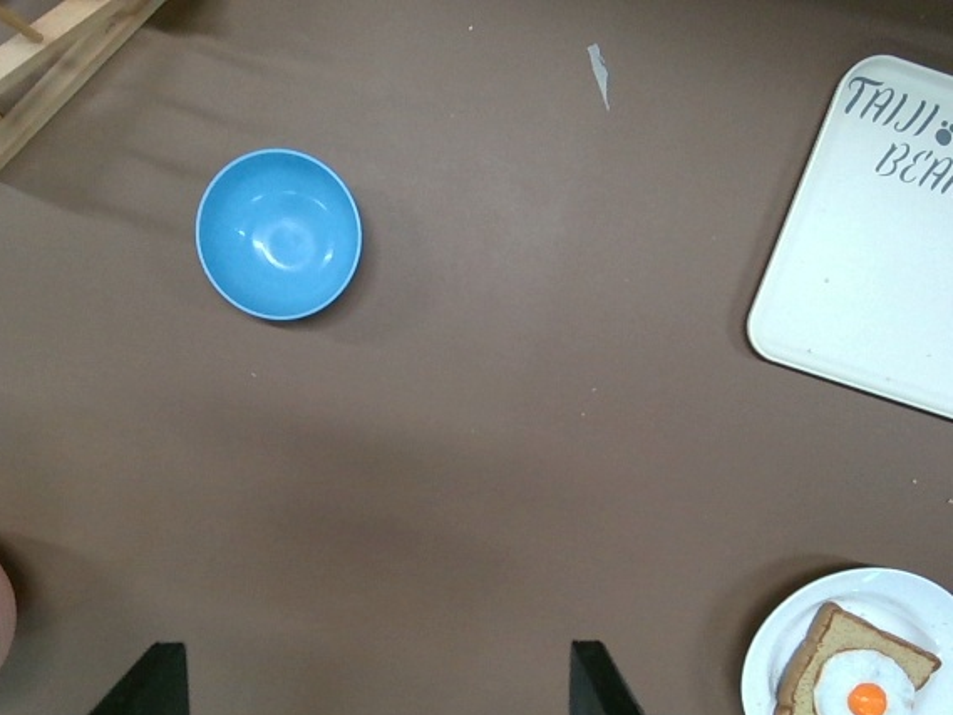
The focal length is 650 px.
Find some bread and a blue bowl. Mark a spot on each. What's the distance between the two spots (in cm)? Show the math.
Bread: at (836, 632), depth ≈ 57.5 cm
Blue bowl: at (277, 213), depth ≈ 54.9 cm
Difference across the image ≈ 61.4 cm
Depth difference = 57.5 − 54.9 = 2.6 cm
Straight-line distance = √(difference across the image² + depth difference²) = √(61.4² + 2.6²) = 61.5 cm
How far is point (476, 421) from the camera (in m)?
0.591
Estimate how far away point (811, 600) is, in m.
0.594
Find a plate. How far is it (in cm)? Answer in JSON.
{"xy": [903, 603], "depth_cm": 59.2}
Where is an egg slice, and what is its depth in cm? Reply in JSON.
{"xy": [865, 694], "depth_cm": 58.0}
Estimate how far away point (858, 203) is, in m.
0.550
